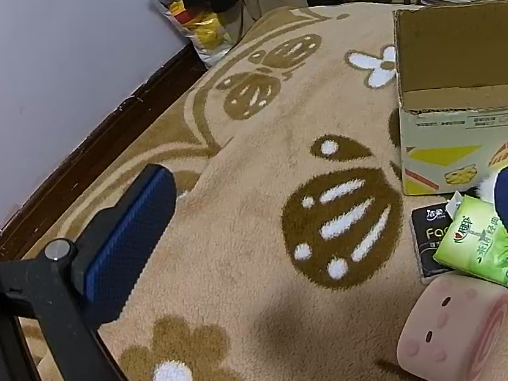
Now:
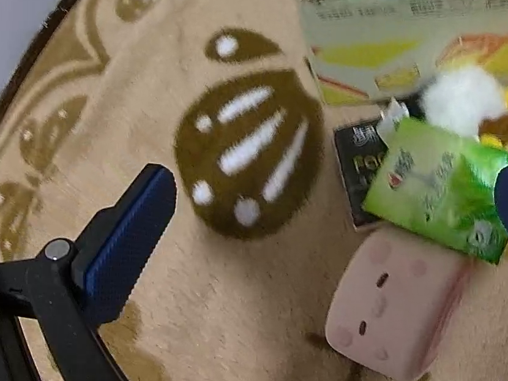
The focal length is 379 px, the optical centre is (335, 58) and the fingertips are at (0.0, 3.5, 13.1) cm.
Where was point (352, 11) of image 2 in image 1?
[436, 121]
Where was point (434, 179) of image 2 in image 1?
[485, 234]
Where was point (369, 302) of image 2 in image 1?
[435, 317]
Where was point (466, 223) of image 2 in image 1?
[506, 262]
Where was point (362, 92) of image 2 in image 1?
[434, 185]
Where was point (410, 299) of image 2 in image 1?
[465, 314]
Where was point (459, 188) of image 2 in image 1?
[502, 239]
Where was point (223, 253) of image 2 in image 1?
[313, 297]
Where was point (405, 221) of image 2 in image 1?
[463, 264]
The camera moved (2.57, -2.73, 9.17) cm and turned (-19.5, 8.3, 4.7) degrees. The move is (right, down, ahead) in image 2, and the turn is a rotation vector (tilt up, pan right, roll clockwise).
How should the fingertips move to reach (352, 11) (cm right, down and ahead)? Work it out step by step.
Same point in image 1: (436, 121)
Lens distortion: too large to triangulate
Estimated depth ≈ 16.9 cm
Right of the camera = (x - centre x) · depth / focal length = (352 - 335) · 16.9 / 379 = 0.8 cm
Down from the camera = (y - centre y) · depth / focal length = (11 - 58) · 16.9 / 379 = -2.1 cm
From the fingertips = (right, down, depth) - fingertips = (0.8, -2.1, 16.9) - (0.0, 3.5, 13.1) = (0.8, -5.6, 3.8) cm
Would the fingertips close on that exact spot? no
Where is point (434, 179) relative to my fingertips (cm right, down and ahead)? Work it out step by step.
Same point in image 1: (485, 234)
Lens distortion: too large to triangulate
Estimated depth ≈ 16.7 cm
Right of the camera ≈ 4.7 cm
Down from the camera ≈ 5.7 cm
From the fingertips = (right, down, depth) - fingertips = (4.7, 5.7, 16.7) - (0.0, 3.5, 13.1) = (4.7, 2.2, 3.6) cm
Would the fingertips close on that exact spot? no
